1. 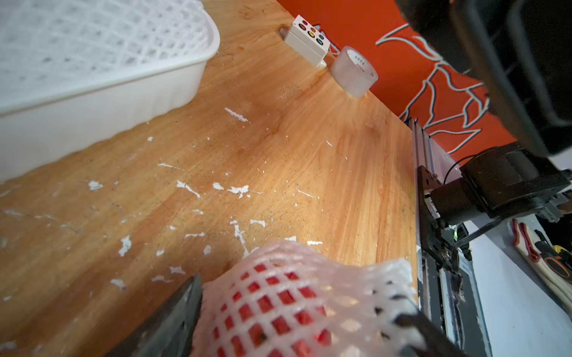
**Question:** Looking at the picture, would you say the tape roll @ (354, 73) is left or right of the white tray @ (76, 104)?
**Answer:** Right.

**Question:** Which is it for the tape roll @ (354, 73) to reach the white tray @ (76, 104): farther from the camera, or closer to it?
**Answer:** Closer.

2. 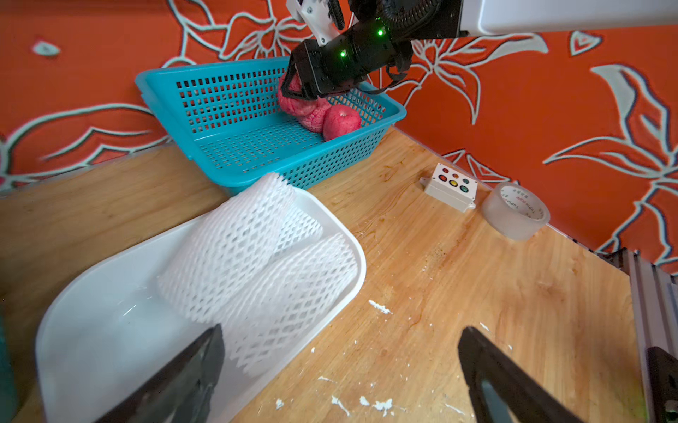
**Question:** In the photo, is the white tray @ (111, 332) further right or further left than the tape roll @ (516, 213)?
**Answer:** Left.

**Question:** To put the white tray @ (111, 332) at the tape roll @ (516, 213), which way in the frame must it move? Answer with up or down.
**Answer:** Up.

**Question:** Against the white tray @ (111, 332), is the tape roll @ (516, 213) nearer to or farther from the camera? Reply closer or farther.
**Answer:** Farther.

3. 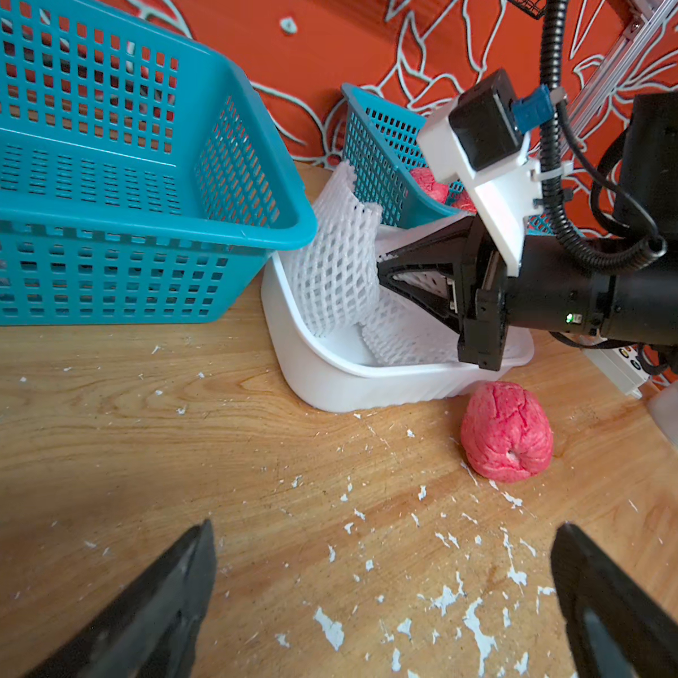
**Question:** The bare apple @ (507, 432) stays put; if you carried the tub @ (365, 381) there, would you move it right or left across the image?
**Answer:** Right.

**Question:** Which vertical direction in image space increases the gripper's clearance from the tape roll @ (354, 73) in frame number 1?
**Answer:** Down.

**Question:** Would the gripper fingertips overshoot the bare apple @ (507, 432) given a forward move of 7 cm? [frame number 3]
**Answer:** No.

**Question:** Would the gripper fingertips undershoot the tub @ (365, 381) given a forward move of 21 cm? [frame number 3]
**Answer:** No.

